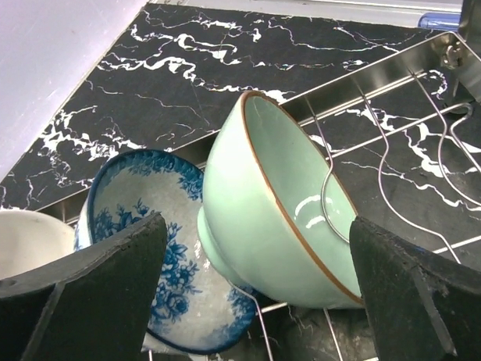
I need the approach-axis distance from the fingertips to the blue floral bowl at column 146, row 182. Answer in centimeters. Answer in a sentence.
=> Moving straight along its axis, the tool tip reaches the level of the blue floral bowl at column 146, row 182 after 5.0 centimeters.
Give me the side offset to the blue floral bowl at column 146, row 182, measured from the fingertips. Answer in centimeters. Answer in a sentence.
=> The TCP must translate sideways to align with the blue floral bowl at column 146, row 182, by 7.0 centimeters to the left.
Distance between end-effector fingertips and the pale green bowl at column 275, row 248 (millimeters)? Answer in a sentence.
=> The Euclidean distance from the gripper fingertips to the pale green bowl at column 275, row 248 is 15 millimeters.
